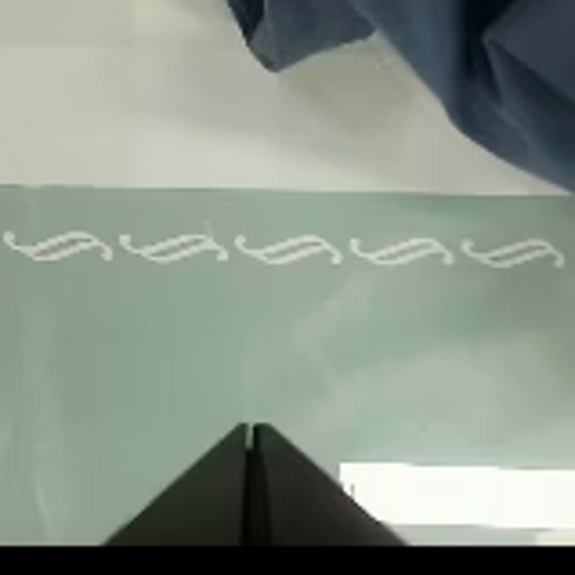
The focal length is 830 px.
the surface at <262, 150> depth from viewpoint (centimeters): 26.0
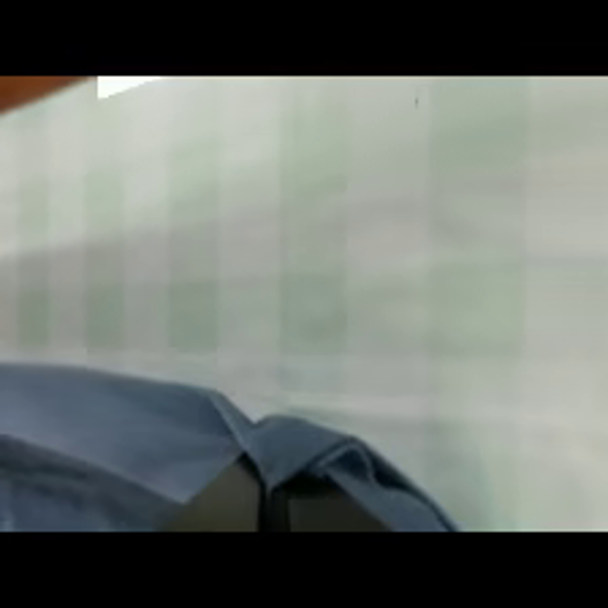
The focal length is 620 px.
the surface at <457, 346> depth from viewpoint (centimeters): 25.5
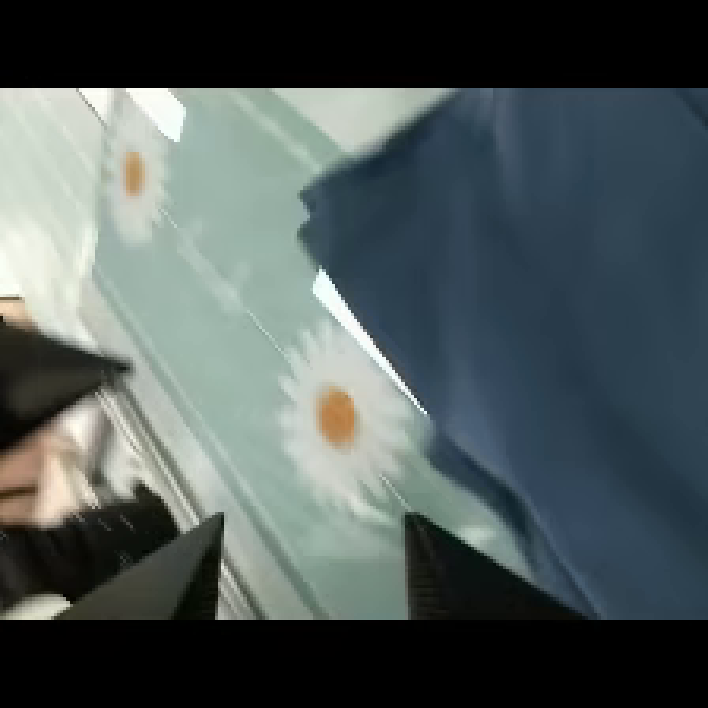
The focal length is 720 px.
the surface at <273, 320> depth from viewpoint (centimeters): 47.1
